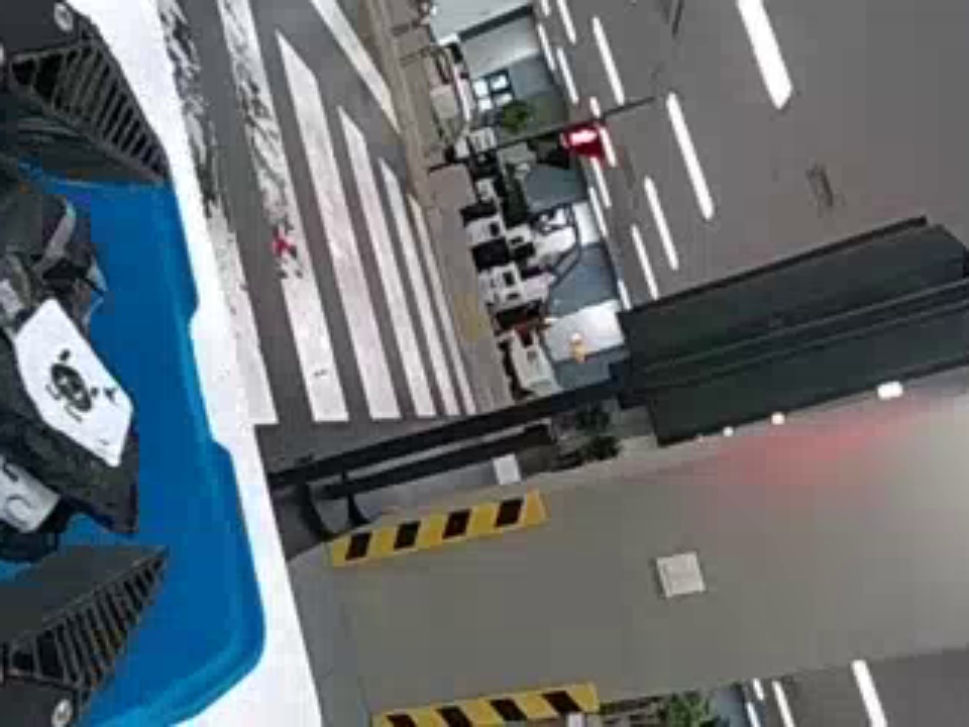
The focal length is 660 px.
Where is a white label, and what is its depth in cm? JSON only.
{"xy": [80, 398], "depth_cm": 28.2}
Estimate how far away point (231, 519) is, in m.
0.367
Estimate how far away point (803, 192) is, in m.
4.101
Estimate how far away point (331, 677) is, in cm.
216.9
